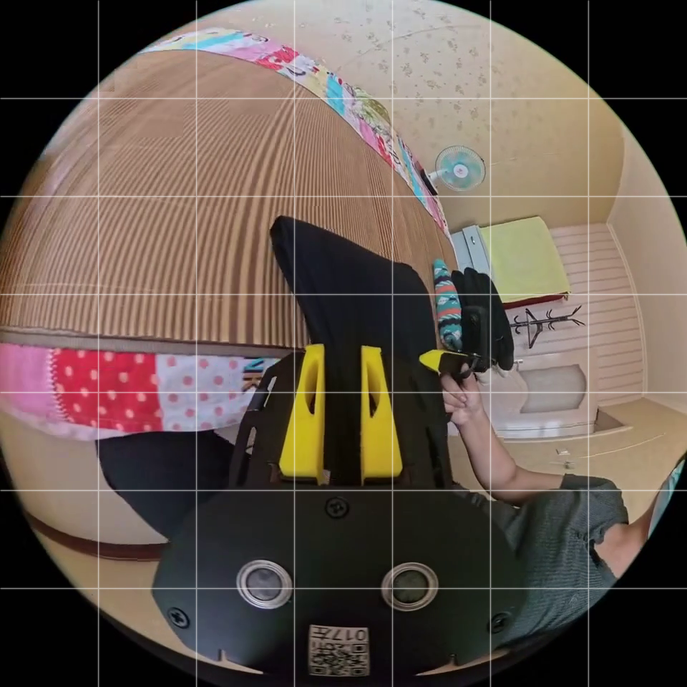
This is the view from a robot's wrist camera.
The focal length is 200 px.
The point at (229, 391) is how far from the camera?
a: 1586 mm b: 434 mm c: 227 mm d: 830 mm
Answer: c: 227 mm
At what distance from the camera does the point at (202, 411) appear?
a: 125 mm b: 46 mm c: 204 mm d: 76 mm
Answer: c: 204 mm
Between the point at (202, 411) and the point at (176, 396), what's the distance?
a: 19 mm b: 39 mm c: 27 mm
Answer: b: 39 mm
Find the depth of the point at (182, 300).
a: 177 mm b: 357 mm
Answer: a: 177 mm
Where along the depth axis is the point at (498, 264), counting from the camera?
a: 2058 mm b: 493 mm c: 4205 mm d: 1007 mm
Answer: a: 2058 mm
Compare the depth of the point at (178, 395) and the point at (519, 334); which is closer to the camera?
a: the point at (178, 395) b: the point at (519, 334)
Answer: a: the point at (178, 395)
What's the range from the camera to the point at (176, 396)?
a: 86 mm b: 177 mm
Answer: b: 177 mm
